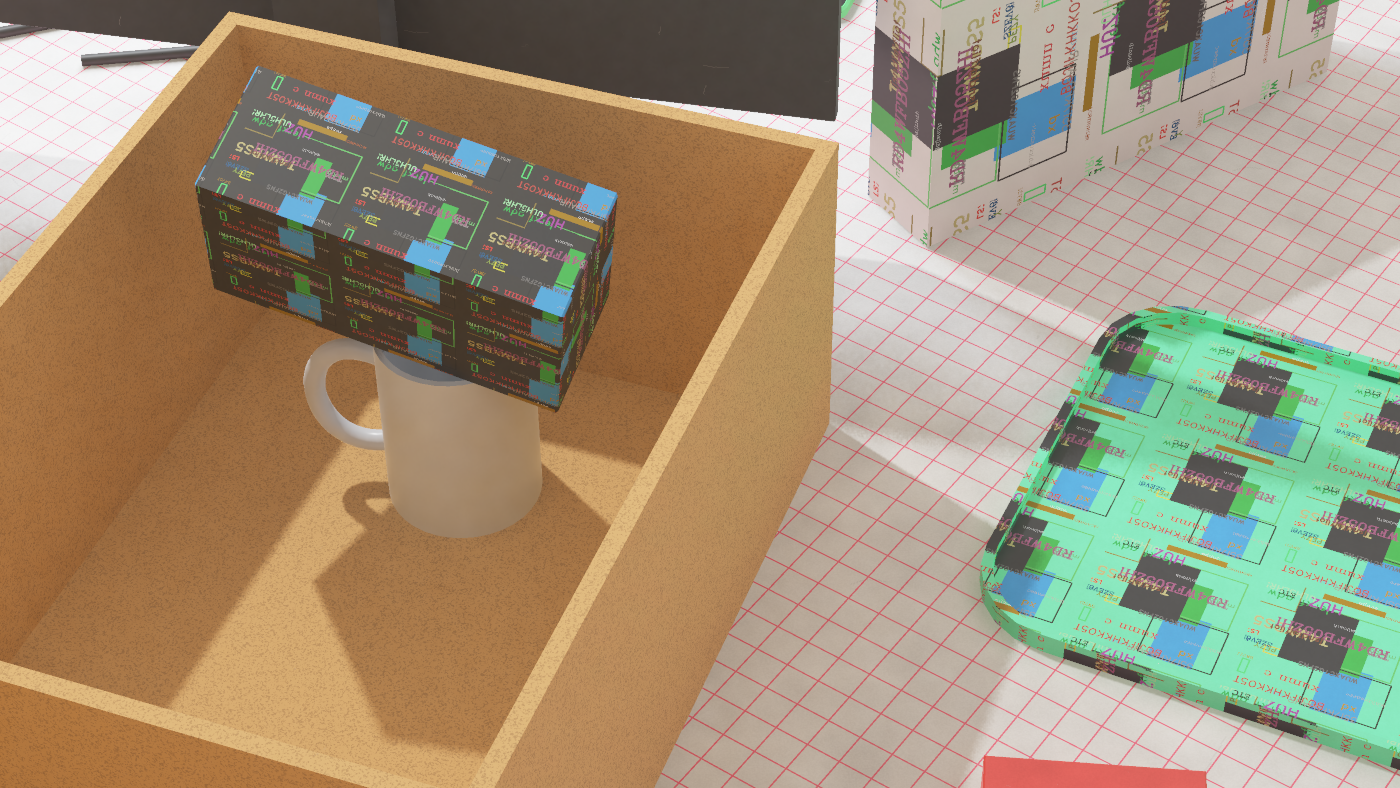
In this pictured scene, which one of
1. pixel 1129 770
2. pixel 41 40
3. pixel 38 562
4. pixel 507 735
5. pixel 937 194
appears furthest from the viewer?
pixel 41 40

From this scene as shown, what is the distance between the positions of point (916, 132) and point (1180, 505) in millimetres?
241

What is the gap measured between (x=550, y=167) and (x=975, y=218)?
267 millimetres

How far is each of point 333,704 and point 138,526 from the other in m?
0.15

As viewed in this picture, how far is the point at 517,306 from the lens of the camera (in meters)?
1.13

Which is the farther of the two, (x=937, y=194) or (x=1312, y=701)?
(x=937, y=194)

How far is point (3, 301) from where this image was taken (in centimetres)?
114.3

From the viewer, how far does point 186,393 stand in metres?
1.33

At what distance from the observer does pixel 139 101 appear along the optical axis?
1.53m

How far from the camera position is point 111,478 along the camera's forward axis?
1273 millimetres

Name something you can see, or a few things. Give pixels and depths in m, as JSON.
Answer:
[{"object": "mug", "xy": [439, 442], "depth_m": 1.234}]

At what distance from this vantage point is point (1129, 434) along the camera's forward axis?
1322 millimetres

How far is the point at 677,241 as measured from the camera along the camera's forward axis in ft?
4.20

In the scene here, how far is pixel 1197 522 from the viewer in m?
1.28

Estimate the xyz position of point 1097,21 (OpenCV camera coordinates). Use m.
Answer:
(0.201, -0.189, 1.400)

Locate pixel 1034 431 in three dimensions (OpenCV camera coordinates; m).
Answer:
(0.161, 0.018, 1.329)

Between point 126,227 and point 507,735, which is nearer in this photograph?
point 507,735

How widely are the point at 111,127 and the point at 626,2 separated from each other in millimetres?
325
